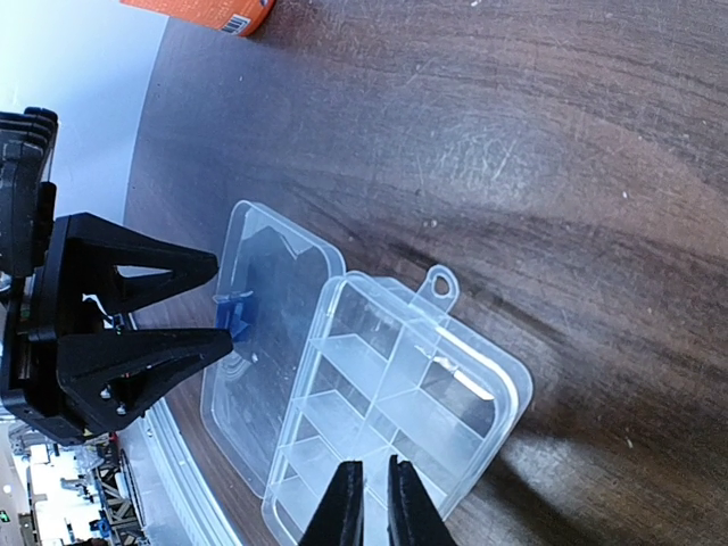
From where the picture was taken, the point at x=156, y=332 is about 141 millimetres away.
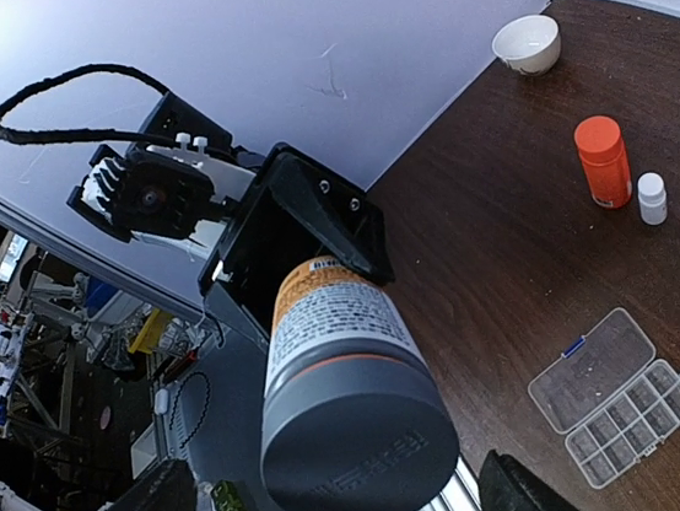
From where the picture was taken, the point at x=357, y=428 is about 90 millimetres away.
